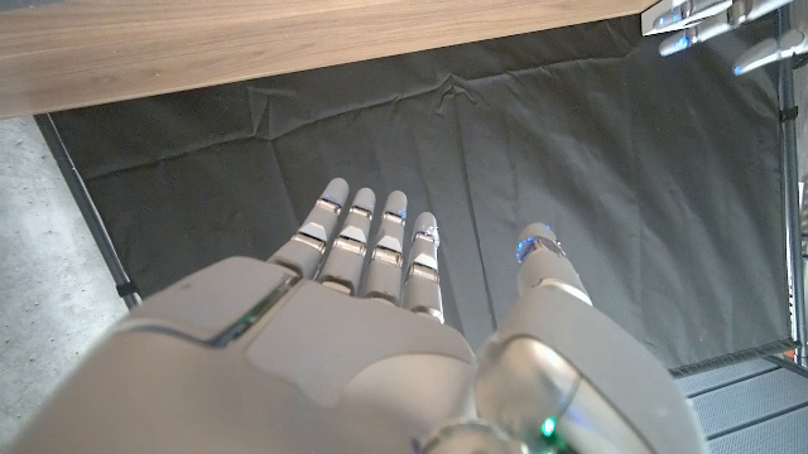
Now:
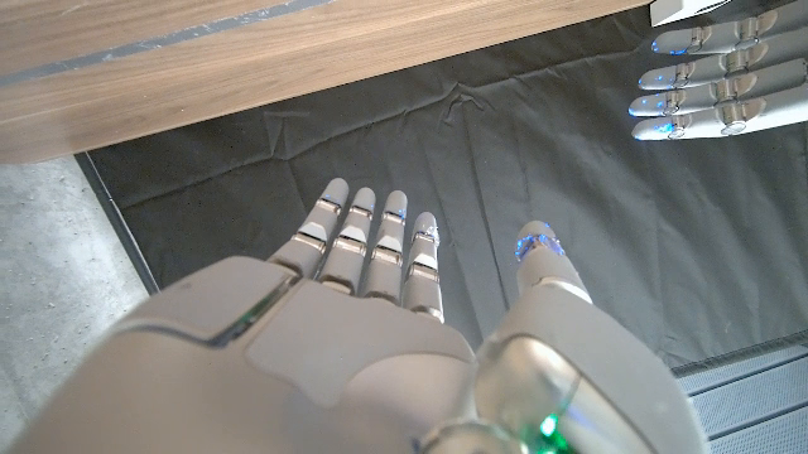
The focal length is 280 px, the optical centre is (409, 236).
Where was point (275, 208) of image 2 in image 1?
[256, 190]
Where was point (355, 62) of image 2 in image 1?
[347, 40]
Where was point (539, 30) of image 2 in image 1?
[535, 29]
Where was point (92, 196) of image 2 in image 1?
[54, 164]
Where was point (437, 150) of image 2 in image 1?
[427, 141]
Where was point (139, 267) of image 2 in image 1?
[103, 246]
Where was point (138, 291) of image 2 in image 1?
[99, 271]
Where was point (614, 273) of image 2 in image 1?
[597, 276]
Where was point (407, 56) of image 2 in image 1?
[401, 40]
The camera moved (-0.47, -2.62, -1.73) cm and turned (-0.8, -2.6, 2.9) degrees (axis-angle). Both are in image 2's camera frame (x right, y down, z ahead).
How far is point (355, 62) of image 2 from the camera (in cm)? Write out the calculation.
Same point in image 1: (347, 40)
Lens distortion: small, but non-square pixels can throw off triangulation
Estimated depth ≈ 49.6 cm
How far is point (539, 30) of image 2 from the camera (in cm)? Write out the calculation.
Same point in image 1: (535, 29)
Lens distortion: small, but non-square pixels can throw off triangulation
Estimated depth ≈ 58.1 cm
